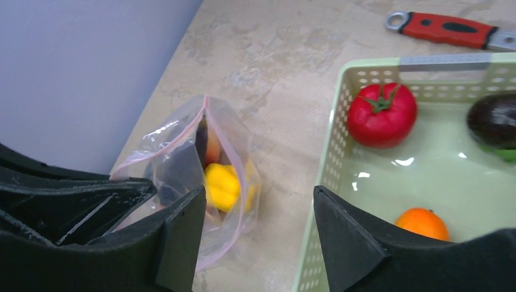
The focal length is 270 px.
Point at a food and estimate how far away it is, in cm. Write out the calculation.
Location: (382, 114)
Endpoints: (382, 85), (382, 148)
Size in pixels = 148 − 85 = 63 px
Physical size ≈ 7.4 cm
Depth = focal length × physical size / size in pixels = 270 × 7.4 / 63 = 31.7 cm
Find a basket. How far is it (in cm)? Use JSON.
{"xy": [364, 72], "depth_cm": 31.8}
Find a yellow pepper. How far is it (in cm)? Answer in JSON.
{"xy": [223, 185], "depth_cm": 35.3}
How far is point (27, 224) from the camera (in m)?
0.177
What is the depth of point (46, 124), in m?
0.503
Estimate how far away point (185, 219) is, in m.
0.109
